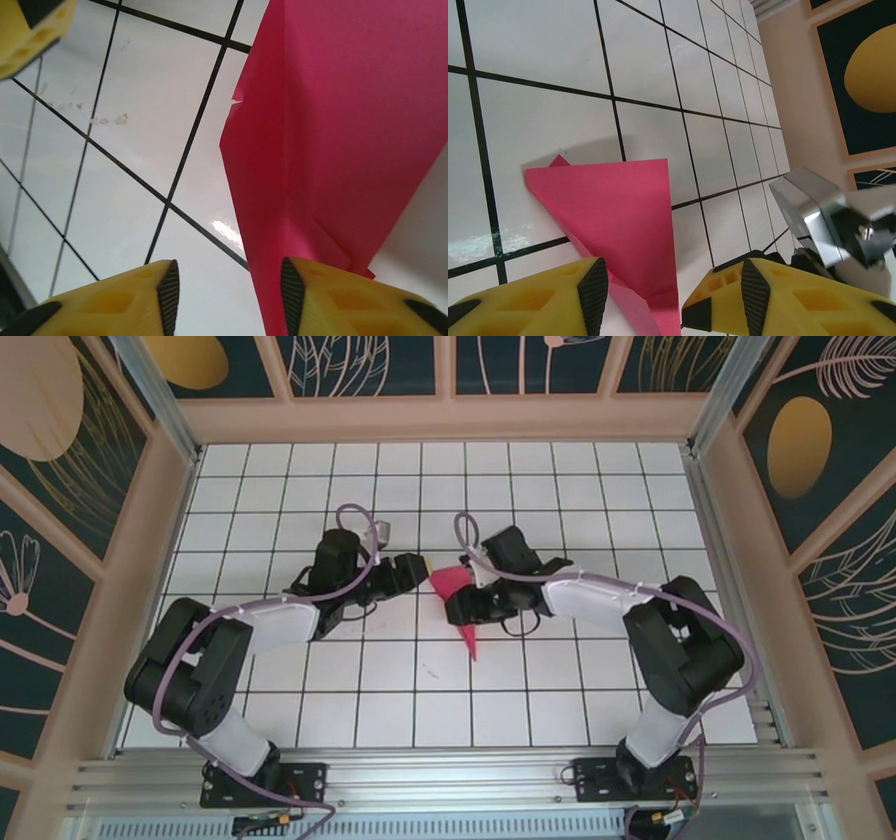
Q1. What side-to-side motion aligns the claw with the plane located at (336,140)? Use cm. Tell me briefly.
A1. Roughly 4.5 cm right.

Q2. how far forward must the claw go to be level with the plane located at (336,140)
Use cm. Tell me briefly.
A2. Estimated 4.1 cm.

